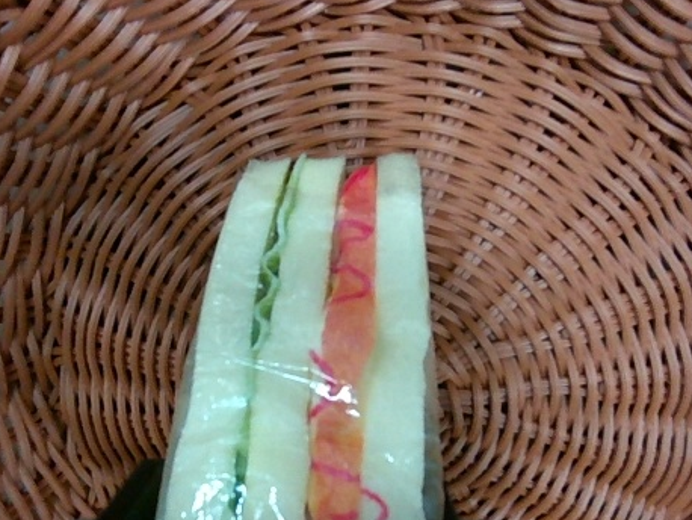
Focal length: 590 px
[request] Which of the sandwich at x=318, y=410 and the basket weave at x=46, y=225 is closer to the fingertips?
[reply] the sandwich
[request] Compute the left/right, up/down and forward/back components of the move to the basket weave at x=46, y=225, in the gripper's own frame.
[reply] left by 7.8 cm, up by 7.0 cm and forward by 3.1 cm
